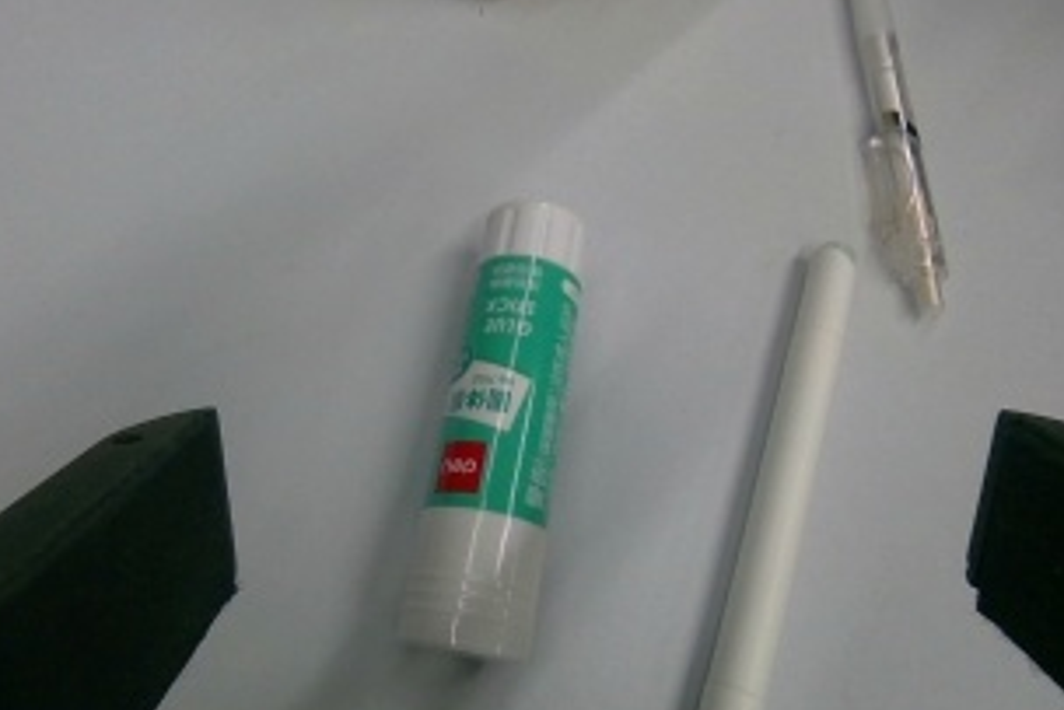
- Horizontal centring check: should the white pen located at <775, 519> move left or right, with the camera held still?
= left
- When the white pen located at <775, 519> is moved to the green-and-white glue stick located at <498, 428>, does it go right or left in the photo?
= left
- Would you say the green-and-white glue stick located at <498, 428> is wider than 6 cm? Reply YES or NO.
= NO
